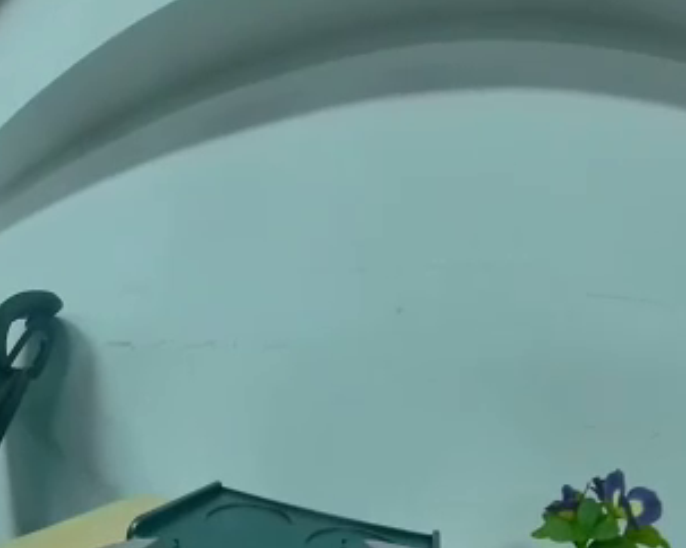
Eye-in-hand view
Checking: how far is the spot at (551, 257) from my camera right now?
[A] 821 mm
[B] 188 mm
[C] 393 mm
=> [C]
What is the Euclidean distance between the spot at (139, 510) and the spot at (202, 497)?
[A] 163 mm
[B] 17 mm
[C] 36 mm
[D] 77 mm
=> [A]
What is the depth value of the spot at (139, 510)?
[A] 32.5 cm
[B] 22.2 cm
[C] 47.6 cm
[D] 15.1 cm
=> [A]
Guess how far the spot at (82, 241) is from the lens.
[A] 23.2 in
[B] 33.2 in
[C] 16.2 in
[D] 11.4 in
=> [A]
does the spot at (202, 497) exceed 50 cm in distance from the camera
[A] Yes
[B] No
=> [B]
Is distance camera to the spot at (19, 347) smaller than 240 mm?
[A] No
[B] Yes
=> [A]
